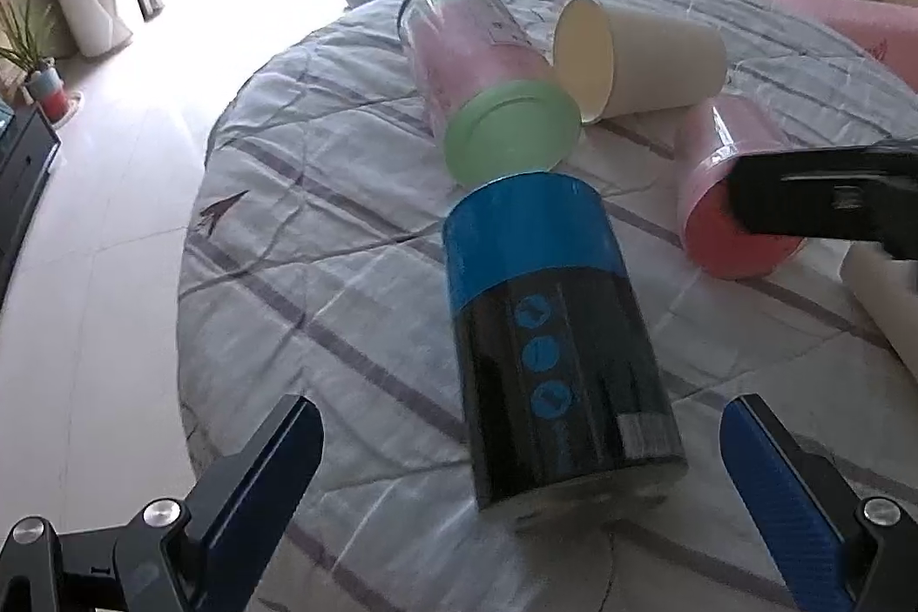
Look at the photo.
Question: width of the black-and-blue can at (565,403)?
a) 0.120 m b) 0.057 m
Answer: b)

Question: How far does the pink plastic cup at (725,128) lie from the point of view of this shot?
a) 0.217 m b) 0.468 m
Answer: a)

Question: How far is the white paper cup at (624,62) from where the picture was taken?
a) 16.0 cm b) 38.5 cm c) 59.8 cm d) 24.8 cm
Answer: d)

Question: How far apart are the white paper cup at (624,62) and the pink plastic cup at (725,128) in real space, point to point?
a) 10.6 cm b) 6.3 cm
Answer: b)

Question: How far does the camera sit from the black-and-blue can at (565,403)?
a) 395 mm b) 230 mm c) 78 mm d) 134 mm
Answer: d)

